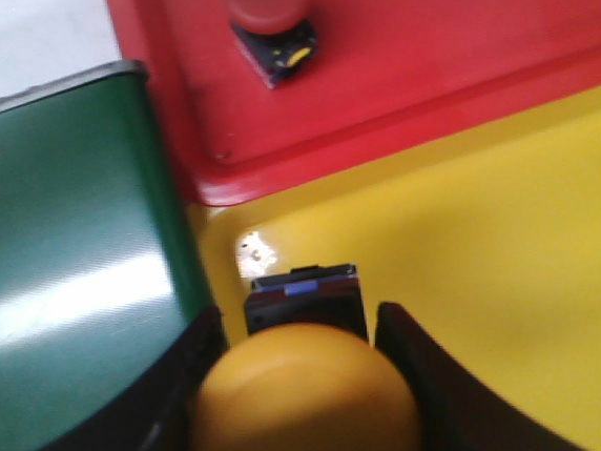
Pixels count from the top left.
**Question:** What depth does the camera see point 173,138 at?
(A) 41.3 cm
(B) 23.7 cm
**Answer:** B

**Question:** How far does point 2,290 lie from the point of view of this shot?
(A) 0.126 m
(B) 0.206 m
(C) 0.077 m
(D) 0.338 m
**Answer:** B

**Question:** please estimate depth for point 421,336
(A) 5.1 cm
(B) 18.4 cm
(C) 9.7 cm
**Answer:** C

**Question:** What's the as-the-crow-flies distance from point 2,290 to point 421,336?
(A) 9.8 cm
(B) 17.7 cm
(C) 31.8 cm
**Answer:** B

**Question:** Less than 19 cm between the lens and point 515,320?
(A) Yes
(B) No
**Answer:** B

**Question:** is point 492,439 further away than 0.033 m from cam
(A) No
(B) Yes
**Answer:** B

